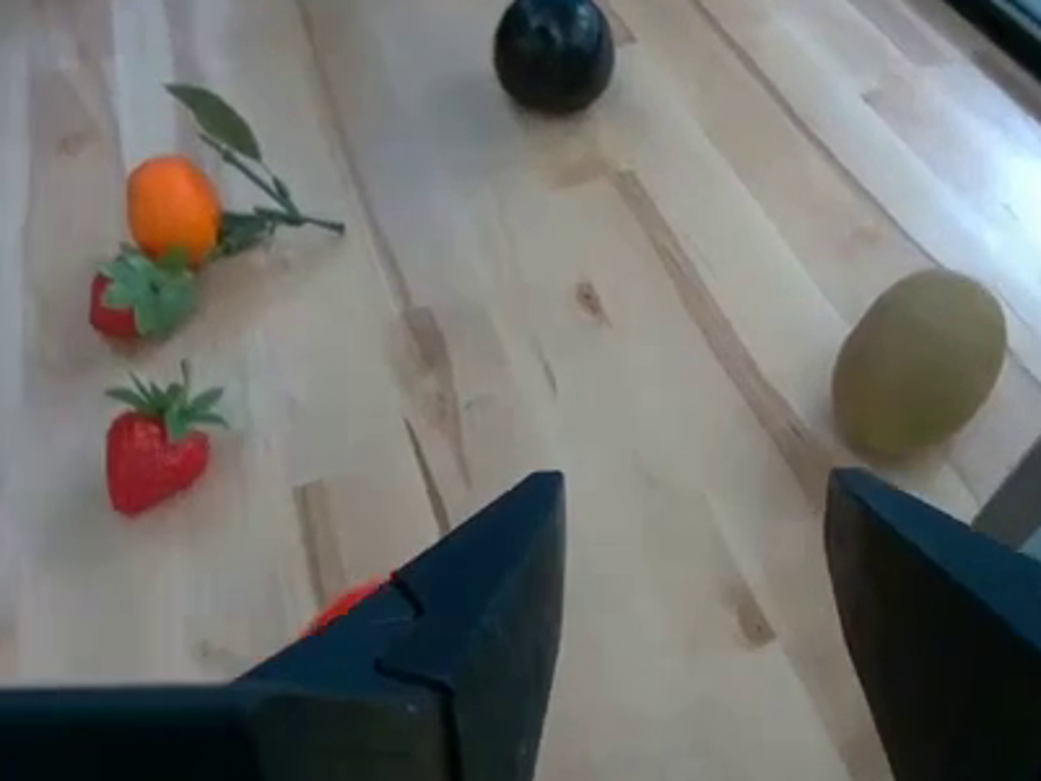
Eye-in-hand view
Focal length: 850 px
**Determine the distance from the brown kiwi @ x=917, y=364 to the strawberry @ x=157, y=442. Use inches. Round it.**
10 inches

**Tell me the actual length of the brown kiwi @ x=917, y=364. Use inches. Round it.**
3 inches

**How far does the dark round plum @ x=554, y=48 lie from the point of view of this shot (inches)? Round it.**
15 inches

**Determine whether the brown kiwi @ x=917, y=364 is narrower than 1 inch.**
No

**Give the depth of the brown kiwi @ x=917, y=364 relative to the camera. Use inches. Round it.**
11 inches

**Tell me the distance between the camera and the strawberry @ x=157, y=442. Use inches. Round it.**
11 inches

